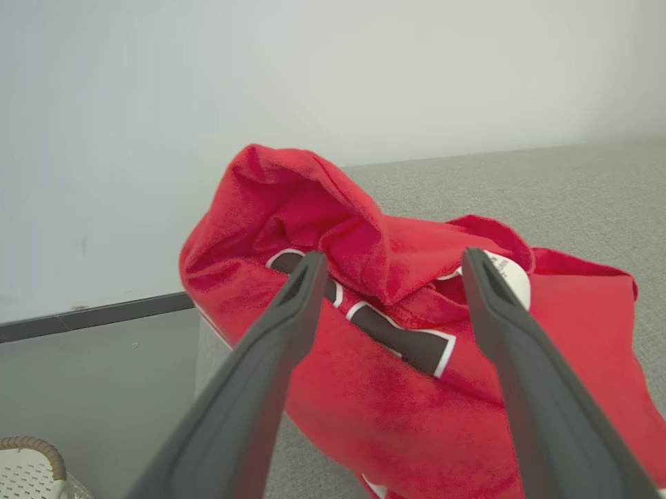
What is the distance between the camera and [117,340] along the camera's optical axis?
62.2 cm

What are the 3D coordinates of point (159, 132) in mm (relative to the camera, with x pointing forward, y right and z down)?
(469, -220, -150)

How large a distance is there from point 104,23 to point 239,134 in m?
0.174

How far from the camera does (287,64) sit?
427 millimetres

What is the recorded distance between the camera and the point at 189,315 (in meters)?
0.661

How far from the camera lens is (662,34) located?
44.2cm

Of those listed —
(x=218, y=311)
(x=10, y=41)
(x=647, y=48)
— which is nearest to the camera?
(x=218, y=311)

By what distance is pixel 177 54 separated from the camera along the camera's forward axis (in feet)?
1.334

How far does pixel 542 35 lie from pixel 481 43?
91 mm

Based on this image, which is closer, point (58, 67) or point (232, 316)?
point (232, 316)

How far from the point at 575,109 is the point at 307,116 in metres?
0.434

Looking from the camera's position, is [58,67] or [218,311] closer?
[218,311]

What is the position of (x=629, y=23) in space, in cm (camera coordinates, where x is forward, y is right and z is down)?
(42.8, 42.2, -32.6)

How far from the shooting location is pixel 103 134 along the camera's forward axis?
0.461 meters

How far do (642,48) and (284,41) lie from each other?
0.523 metres

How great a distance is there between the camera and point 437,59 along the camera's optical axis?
440 mm

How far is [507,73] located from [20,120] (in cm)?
62.5

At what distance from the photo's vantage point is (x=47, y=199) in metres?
0.516

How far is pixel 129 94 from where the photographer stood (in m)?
0.430

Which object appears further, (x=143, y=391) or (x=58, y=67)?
(x=143, y=391)

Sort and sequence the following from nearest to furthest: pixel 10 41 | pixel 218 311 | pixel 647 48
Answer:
pixel 218 311 < pixel 10 41 < pixel 647 48

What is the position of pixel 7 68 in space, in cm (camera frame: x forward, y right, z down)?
(39.4, -34.8, -19.5)

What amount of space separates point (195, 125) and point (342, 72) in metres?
0.201
